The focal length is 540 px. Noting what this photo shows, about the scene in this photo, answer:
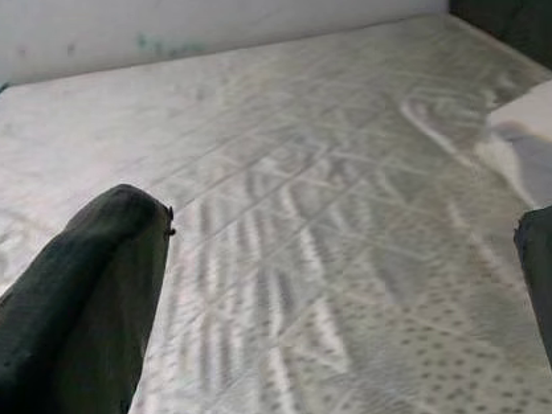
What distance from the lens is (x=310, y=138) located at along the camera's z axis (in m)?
0.951

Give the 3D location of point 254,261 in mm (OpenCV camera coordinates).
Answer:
(-26, 68, 689)

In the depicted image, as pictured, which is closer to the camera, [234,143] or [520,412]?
[520,412]

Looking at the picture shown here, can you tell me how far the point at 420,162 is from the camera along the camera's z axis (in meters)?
0.840

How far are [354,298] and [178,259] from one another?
241 mm

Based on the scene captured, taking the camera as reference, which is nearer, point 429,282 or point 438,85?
point 429,282

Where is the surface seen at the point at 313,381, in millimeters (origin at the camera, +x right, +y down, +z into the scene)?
(36, 168, 525)

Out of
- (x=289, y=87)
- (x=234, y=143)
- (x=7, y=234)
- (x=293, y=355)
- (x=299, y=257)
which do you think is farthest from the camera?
(x=289, y=87)

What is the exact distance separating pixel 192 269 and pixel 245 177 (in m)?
0.219

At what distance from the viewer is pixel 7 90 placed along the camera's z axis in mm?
1379

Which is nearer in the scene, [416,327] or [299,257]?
[416,327]

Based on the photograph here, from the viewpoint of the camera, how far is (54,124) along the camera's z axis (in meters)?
1.158

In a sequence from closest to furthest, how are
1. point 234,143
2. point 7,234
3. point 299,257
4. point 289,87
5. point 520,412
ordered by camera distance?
point 520,412 → point 299,257 → point 7,234 → point 234,143 → point 289,87

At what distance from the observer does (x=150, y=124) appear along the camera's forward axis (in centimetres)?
109.2

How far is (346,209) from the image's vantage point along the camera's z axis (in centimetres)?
75.8

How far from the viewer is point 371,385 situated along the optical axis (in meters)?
0.512

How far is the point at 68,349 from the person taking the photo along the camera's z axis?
0.065 meters

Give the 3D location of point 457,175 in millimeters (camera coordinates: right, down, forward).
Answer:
(270, -48, 794)

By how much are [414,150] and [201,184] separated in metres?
0.349

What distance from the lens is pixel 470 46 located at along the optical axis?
3.993 ft

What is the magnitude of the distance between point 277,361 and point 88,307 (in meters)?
0.504

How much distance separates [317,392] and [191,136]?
622 mm

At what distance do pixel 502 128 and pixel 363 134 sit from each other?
0.860ft
